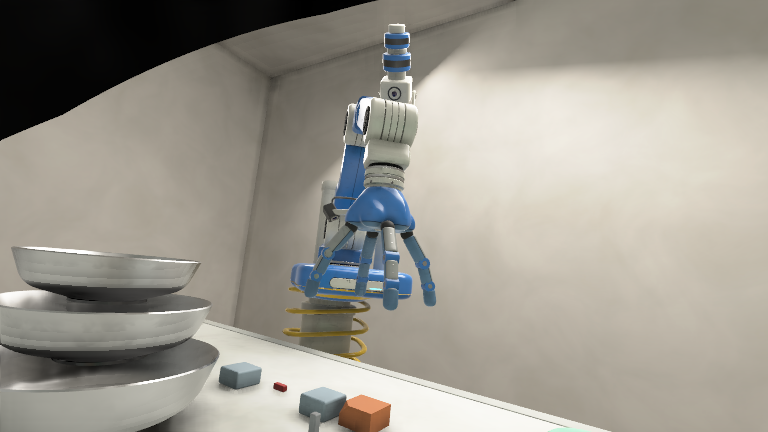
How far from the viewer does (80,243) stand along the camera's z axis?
6.901 ft

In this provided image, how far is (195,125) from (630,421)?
311.7 cm

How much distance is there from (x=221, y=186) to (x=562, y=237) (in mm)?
2462

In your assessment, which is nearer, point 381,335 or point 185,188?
point 381,335

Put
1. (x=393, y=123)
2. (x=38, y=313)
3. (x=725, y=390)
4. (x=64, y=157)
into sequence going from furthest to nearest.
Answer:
1. (x=64, y=157)
2. (x=725, y=390)
3. (x=393, y=123)
4. (x=38, y=313)

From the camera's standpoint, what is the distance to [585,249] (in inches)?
66.28

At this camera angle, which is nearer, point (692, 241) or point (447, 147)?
point (692, 241)

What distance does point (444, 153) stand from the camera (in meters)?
2.18

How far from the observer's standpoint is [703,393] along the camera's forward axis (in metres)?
1.38

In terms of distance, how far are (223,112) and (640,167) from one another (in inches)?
111.04

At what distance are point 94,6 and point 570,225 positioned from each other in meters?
1.95

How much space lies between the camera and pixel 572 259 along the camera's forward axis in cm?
170.5

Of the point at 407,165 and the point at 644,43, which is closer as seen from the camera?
the point at 407,165

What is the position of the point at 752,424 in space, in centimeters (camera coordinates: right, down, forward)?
(134.1, 75.9, 130.0)

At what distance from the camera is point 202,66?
8.940ft

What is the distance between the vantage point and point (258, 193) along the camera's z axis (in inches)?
121.07

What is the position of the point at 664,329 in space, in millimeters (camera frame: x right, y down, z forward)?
(1161, 470, 1479)

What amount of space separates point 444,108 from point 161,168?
1.97 metres

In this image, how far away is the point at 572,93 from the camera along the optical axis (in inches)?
72.41

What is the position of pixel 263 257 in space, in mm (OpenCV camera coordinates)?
(-976, 336, 2894)

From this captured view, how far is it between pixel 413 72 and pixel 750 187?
5.955 ft

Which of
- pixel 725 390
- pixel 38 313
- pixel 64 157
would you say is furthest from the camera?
pixel 64 157

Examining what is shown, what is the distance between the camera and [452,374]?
1913 mm
